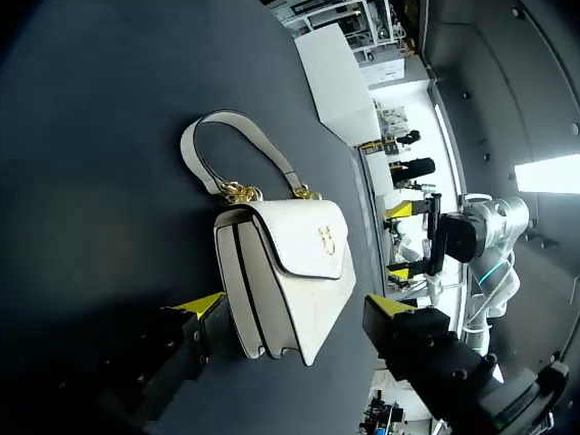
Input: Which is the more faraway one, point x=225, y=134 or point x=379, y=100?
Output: point x=379, y=100
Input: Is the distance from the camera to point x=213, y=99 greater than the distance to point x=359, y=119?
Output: no
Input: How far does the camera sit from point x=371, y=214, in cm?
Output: 125
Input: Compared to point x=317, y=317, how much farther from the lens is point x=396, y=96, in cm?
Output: 444
